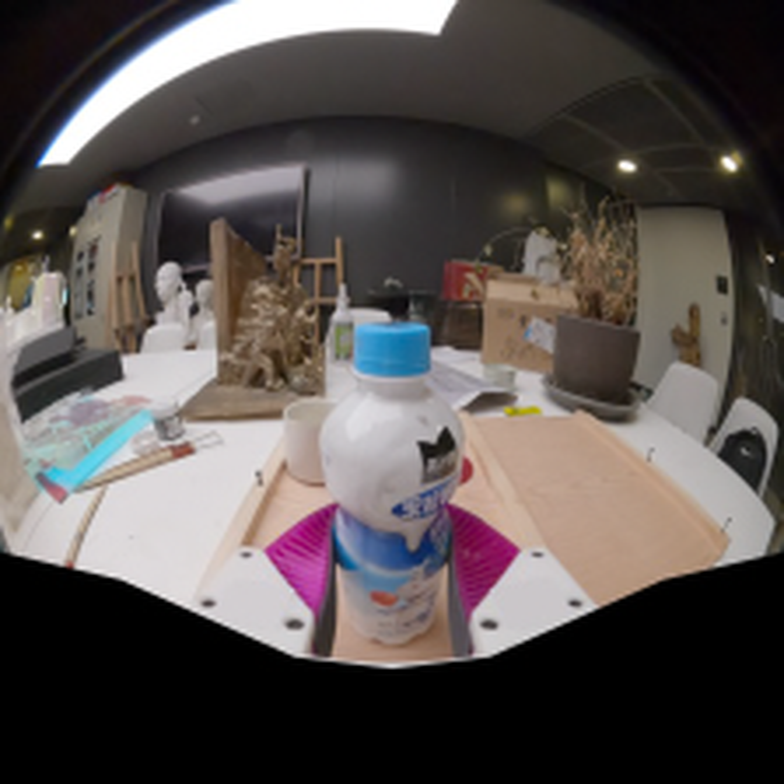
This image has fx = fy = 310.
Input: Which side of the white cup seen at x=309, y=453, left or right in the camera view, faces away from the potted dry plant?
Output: left
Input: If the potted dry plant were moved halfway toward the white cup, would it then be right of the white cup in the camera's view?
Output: yes
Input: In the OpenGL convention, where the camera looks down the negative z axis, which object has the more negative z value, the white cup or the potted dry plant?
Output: the potted dry plant
